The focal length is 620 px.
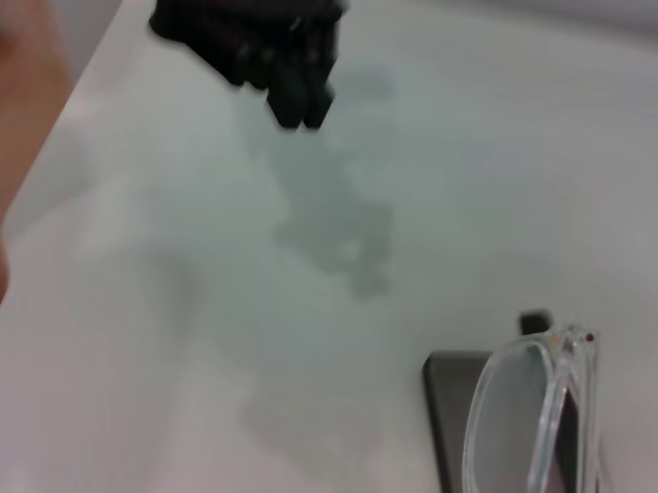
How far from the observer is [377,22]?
25.58 inches

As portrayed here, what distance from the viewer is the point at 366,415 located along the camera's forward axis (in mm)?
389

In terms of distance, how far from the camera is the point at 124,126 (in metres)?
0.51

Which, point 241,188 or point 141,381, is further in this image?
point 241,188

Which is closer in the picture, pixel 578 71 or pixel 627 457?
pixel 627 457

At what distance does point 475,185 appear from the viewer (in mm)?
531

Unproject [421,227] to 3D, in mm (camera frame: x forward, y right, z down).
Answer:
(491, 67, -16)

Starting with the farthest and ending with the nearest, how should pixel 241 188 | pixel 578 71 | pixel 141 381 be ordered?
pixel 578 71, pixel 241 188, pixel 141 381

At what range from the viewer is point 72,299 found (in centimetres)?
40.3

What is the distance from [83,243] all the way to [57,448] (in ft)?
0.46

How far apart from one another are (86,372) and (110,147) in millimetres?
192

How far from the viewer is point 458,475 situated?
362 mm

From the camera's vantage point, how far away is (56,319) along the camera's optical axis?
39.3 centimetres

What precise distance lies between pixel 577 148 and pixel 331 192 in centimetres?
24.4

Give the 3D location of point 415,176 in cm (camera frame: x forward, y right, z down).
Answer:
(52.7, 6.8, -6.1)

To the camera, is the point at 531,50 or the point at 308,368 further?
the point at 531,50

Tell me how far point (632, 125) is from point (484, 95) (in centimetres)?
14.7

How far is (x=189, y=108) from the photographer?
20.88 inches

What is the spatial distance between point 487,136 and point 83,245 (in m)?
0.36

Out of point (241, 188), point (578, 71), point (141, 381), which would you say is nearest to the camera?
point (141, 381)

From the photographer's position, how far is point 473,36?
66.4 centimetres

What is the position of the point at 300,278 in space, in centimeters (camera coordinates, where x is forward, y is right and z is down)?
(44.3, -2.5, 2.2)

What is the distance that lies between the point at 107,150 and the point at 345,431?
0.930 ft
